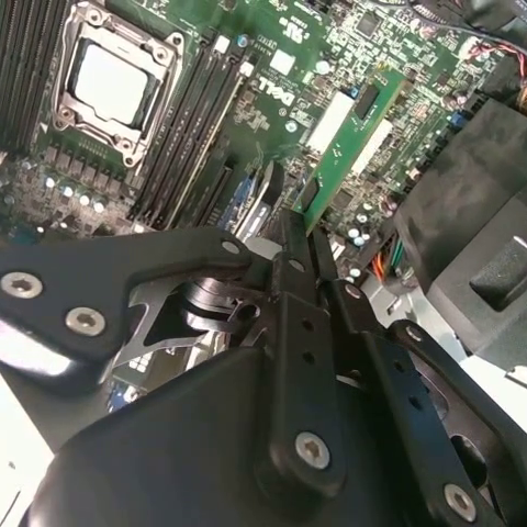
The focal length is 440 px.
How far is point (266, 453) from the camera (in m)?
0.064
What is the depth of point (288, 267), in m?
0.125
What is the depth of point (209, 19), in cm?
27.6
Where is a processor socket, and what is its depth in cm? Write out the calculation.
Location: (120, 71)
Endpoints: (93, 136), (131, 24)
Span in pixels = √((131 - 93)² + (136 - 24)²) = 118 px
Real span ≈ 8.2 cm
Distance = focal length × real span / span in pixels = 440 × 8.2 / 118 = 30.6 cm
